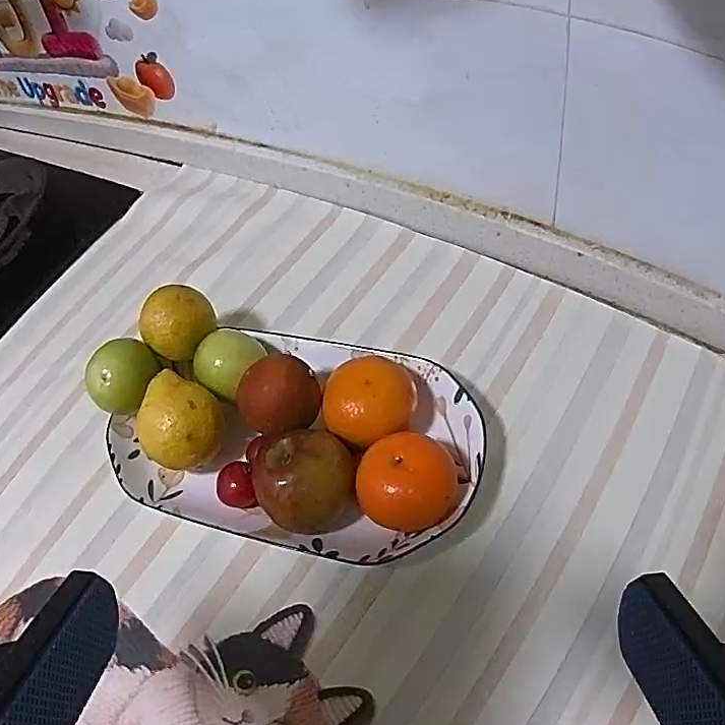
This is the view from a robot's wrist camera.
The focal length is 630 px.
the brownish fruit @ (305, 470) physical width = 6.0 centimetres
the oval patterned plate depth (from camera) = 42.4 centimetres
